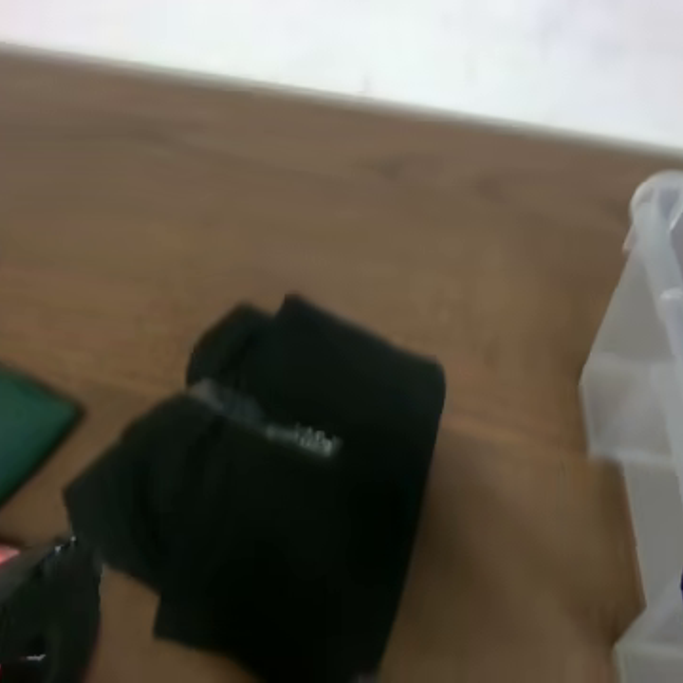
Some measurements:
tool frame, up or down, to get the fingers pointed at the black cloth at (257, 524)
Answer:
down
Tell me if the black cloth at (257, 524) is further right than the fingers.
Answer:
no
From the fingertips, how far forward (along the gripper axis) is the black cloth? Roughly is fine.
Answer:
13 centimetres
